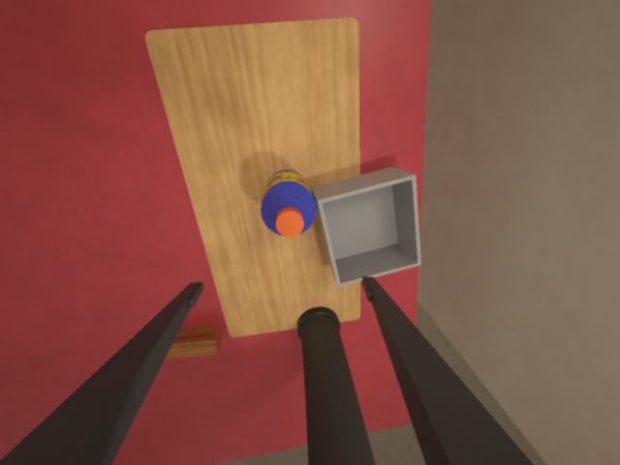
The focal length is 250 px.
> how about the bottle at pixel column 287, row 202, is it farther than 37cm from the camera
no
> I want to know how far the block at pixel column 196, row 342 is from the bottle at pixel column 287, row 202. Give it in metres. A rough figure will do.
0.35m
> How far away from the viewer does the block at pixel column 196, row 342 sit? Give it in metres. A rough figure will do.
0.46m
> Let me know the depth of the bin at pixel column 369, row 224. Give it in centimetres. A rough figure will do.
44cm
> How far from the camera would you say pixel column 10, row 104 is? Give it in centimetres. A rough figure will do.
33cm
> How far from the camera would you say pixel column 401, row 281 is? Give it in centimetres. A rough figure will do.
51cm
